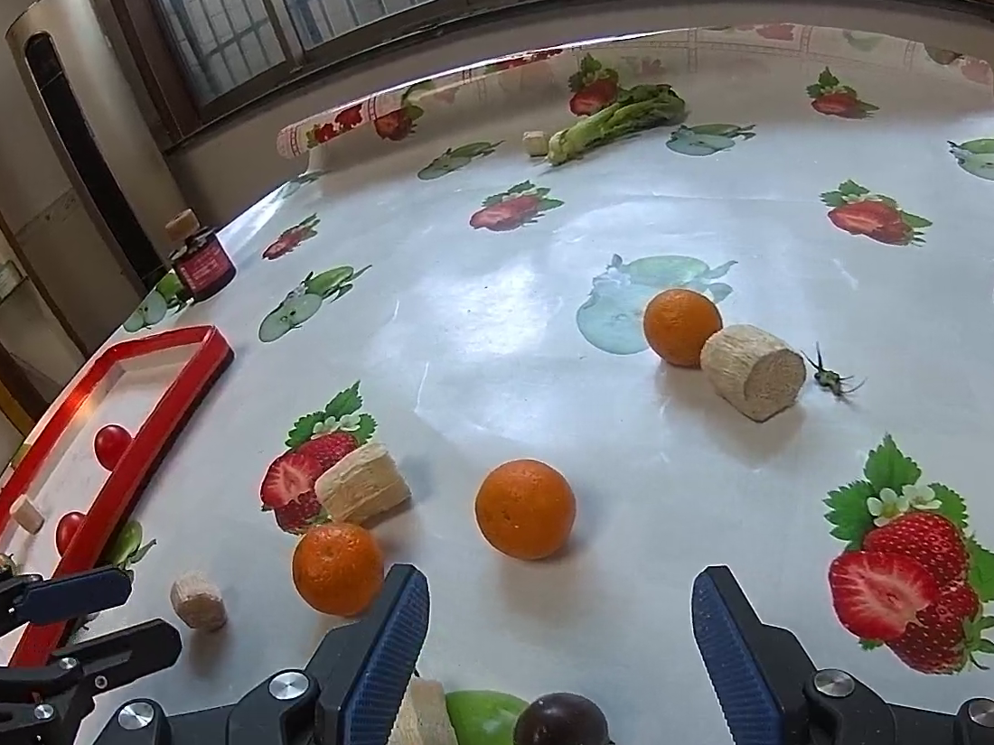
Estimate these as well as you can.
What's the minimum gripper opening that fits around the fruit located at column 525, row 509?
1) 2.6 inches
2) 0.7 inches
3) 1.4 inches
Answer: 3)
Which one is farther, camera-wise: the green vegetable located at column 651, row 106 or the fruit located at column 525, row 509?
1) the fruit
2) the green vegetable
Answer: 2)
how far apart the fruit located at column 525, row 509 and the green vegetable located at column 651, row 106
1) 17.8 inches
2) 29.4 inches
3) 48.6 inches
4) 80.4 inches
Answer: 1)
